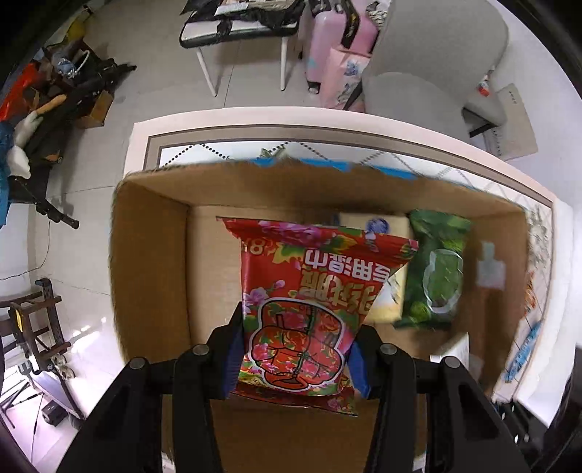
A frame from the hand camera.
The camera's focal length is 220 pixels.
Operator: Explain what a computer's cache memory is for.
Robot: It keeps frequently used data close at hand so the processor can get to it faster.
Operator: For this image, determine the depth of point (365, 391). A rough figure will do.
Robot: approximately 64 mm
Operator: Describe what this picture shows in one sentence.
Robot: A black two-fingered gripper holds a shiny patterned packet over an open cardboard box with a few other items inside, on a table in a cluttered room.
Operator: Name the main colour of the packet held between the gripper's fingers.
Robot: Red
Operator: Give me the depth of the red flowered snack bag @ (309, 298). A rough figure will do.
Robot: approximately 90 mm
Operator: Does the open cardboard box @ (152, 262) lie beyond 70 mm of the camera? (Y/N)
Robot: Y
